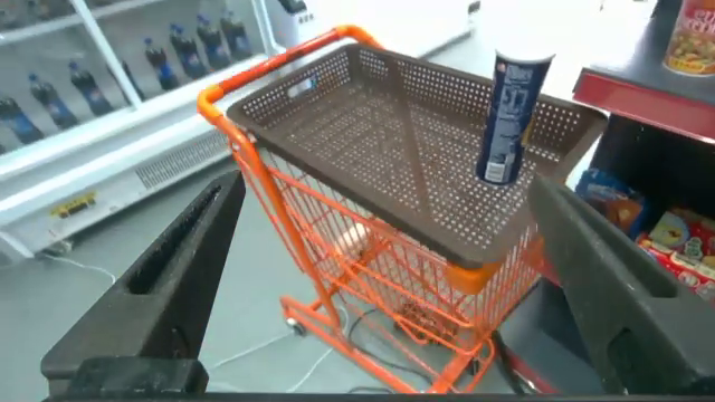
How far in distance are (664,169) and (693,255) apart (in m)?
0.18

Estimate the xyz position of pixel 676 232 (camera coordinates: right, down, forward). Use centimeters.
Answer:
(63.2, 5.5, 71.6)

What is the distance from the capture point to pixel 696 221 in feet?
2.39

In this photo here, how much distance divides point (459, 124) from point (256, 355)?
0.99 metres

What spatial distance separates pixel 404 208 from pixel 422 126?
0.875ft

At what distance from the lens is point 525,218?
445mm

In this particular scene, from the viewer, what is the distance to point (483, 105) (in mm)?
656

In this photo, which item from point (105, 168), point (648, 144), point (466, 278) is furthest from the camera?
point (105, 168)

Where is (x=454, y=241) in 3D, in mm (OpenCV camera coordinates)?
(118, 44, 445)

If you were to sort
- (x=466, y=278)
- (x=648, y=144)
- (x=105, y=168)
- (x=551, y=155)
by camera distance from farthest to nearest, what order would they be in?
1. (x=105, y=168)
2. (x=648, y=144)
3. (x=551, y=155)
4. (x=466, y=278)

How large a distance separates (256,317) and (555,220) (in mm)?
1312

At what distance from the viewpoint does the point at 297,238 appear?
2.547ft

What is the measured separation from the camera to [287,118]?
2.434 feet

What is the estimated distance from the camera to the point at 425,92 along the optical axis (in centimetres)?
73.0

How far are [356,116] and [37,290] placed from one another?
1.50m

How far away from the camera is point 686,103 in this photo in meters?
0.47

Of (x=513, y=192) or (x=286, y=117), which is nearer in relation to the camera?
(x=513, y=192)

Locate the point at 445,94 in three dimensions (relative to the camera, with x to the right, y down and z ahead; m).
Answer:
(0.170, -0.213, 0.702)

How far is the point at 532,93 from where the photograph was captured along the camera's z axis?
1.456 feet

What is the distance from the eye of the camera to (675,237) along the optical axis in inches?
28.31

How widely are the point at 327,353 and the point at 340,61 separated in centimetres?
88.8

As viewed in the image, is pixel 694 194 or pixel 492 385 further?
pixel 492 385

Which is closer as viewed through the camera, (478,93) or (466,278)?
(466,278)
